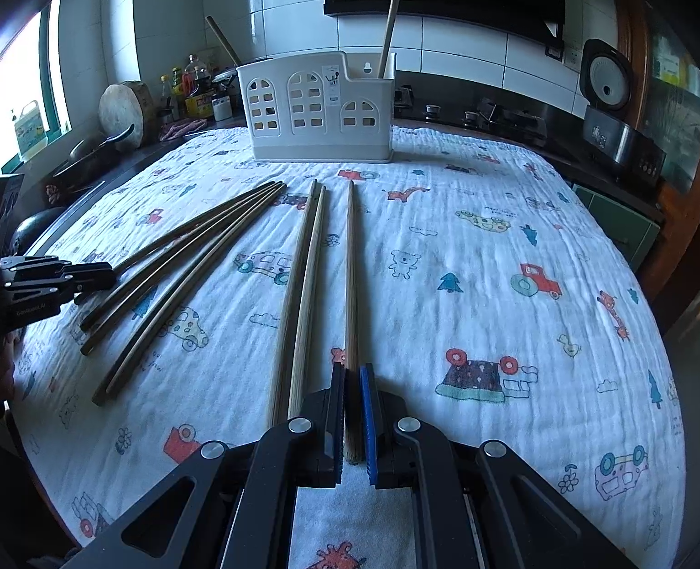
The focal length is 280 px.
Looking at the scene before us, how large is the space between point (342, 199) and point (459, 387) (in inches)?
7.37

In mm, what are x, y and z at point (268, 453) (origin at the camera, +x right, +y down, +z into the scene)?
(-21, 42, 59)

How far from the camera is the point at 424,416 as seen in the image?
4.37 inches

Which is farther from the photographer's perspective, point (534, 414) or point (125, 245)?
point (125, 245)

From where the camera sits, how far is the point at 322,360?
133mm

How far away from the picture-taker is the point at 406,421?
74mm

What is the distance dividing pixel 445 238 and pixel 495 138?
52.4 centimetres

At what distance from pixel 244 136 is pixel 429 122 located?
423mm

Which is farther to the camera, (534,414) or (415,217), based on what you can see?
(415,217)

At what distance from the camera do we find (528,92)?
29.40 inches

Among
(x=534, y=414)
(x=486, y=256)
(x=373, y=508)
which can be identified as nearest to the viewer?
(x=373, y=508)

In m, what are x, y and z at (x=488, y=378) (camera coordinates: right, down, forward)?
(0.068, 0.046, 0.121)

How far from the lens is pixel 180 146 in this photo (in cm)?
51.5

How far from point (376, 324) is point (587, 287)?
0.583 feet

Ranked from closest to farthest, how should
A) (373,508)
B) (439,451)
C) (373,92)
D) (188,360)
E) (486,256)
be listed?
(439,451), (373,508), (188,360), (486,256), (373,92)

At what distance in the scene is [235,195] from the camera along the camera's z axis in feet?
0.88

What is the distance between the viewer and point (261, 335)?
0.14 meters

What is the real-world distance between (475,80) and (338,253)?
1108 mm

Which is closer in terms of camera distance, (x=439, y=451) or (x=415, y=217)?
(x=439, y=451)

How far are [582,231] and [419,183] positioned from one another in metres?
0.19

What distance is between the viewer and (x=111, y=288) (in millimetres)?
181

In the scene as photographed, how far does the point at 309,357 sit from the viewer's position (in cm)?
13.4

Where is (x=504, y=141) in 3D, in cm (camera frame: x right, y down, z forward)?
(35.5, -33.8, 52.1)
